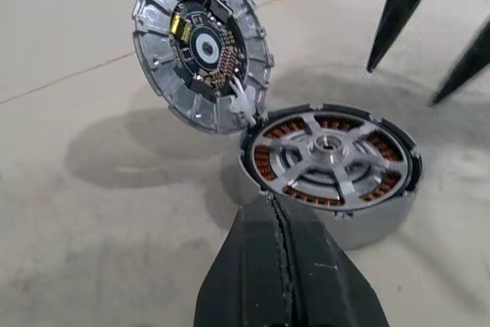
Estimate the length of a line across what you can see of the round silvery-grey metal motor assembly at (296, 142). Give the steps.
True size ≈ 15.9 cm
Opposite edges: (137, 1), (394, 229)
Size in the image = √((394 - 137)² + (229 - 1)²) = 344 px
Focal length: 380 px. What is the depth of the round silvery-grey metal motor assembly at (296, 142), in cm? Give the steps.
Distance from the camera = focal length · true size / size in the image = 380 · 15.9 / 344 = 17.6 cm
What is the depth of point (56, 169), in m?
0.238
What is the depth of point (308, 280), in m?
0.065
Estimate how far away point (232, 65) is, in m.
0.204
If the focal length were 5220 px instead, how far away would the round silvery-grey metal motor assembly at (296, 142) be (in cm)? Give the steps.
Distance from the camera = focal length · true size / size in the image = 5220 · 15.9 / 344 = 241.3 cm
